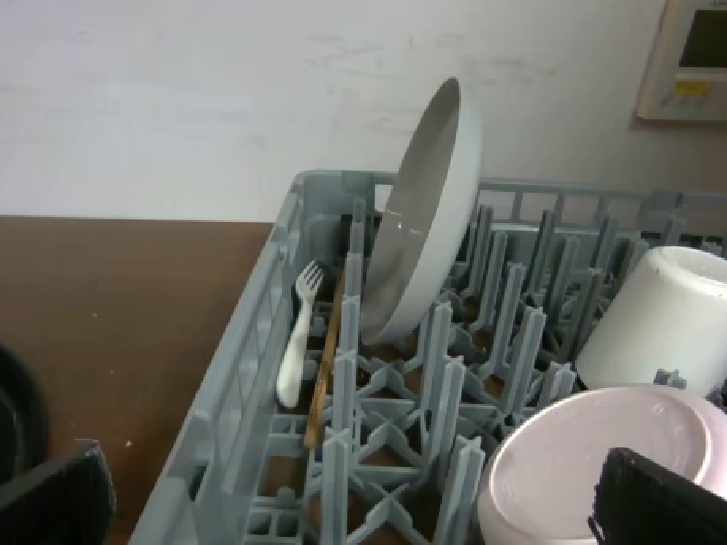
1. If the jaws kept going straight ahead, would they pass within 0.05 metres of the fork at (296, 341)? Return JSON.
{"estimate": false}
